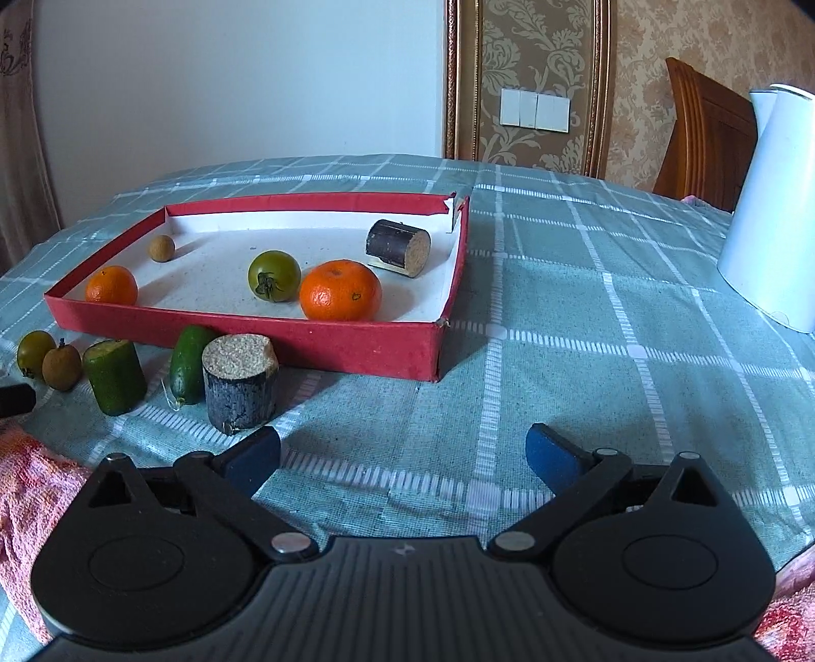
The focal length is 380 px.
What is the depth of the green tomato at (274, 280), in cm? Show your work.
Real size: about 3.3 cm
Edge pixels: (274, 250), (274, 302)
Apparent size = 302 - 250 = 52 px
Distance from the camera = focal length * real size / apparent size = 380 * 3.3 / 52 = 24.1 cm
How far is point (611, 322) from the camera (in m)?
0.23
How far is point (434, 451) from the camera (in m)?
0.15
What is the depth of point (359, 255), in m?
0.29
